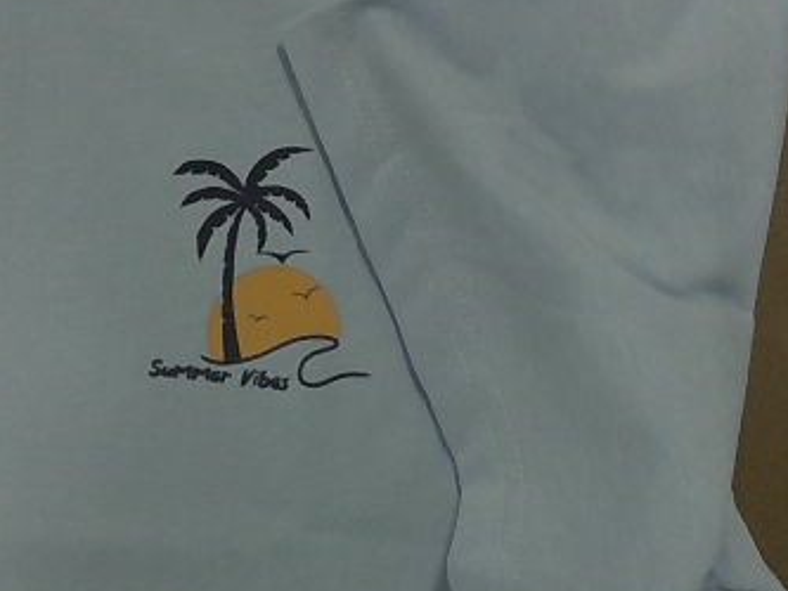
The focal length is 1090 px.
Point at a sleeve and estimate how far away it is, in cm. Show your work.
Pixel: (547, 133)
Edge pixels: (320, 148), (767, 215)
Size in the image = sqrt((767 - 320)^2 + (215 - 148)^2) = 452 px
True size ≈ 12.5 cm
Depth = focal length * true size / size in the image = 1090 * 12.5 / 452 = 30.1 cm
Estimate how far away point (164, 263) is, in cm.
30.9
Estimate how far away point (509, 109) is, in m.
0.308
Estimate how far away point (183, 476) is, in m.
0.300
